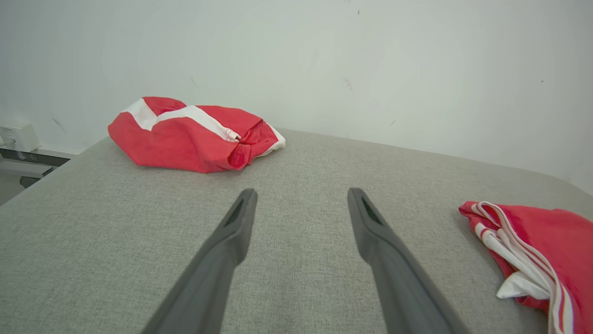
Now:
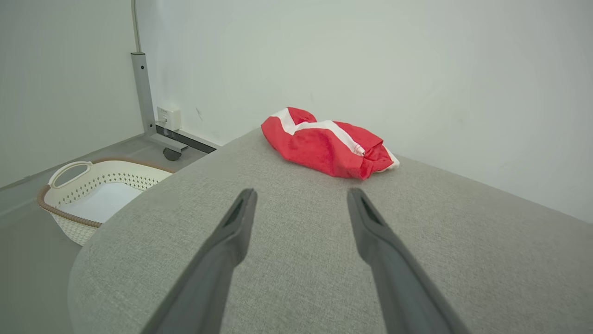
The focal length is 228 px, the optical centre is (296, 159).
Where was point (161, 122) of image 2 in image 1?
[9, 144]
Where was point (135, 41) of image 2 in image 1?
out of view
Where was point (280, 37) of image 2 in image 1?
[137, 14]
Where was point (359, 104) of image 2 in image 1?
[248, 83]
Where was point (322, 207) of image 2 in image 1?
[185, 218]
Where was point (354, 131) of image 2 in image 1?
[226, 114]
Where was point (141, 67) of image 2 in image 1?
out of view
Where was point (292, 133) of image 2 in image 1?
[150, 130]
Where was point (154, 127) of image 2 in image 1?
[2, 153]
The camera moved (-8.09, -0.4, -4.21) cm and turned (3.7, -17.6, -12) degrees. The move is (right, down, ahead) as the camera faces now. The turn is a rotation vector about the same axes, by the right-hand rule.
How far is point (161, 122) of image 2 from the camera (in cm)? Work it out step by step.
Match in image 1: (9, 144)
Lens distortion: too large to triangulate
Estimated depth ≈ 99.8 cm
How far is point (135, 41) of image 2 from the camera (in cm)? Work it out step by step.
Match in image 1: out of view, so can't triangulate
Estimated depth ≈ 75.1 cm
